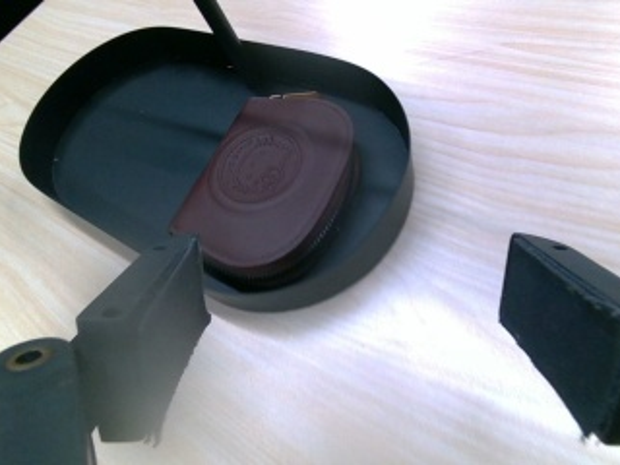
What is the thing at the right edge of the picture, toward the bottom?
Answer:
It is a dark jaw of the gripper.
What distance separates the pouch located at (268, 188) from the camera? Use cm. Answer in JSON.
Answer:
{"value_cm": 21.8}
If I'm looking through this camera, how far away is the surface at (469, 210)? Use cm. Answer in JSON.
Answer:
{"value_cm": 21.1}
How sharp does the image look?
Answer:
Slightly soft and grainy
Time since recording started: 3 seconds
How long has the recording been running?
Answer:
The recording has been running for 3 seconds.
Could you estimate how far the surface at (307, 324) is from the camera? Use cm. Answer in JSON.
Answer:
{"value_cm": 20.9}
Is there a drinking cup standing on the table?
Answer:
No, there is no drinking cup on the table.
